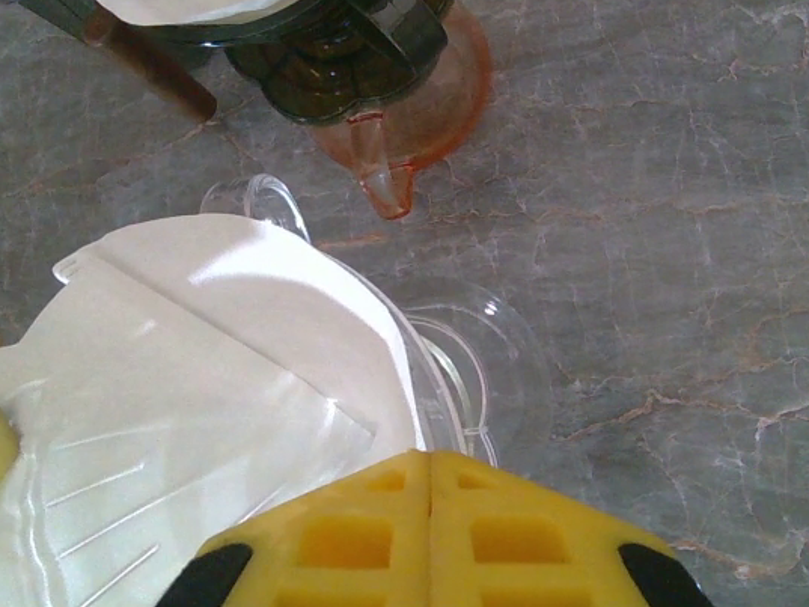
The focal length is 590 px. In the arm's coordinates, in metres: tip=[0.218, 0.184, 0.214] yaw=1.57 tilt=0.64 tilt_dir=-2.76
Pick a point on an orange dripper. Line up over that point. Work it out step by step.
Orange dripper: at (413, 128)
Going straight down, the gripper lands at: (546, 384)
Error right in the picture: about -0.063 m
Error up in the picture: about 0.129 m
Picture right, in the arm's axes = (cos(yaw), sin(yaw)) = (cos(1.57), sin(1.57)) = (0.001, 1.000)
Picture up, in the arm's axes = (-sin(yaw), cos(yaw)) = (-1.000, 0.001)
Move = error right * picture right + error up * picture up = -0.063 * (0.001, 1.000) + 0.129 * (-1.000, 0.001) = (-0.129, -0.063) m
Target = tip + move = (0.218, 0.184) + (-0.129, -0.063) = (0.089, 0.121) m
Distance to move = sqrt((-0.129)^2 + (-0.063)^2) = 0.144 m
Lined up before the move (within 0.02 m)? 0.144 >= 0.02, so no
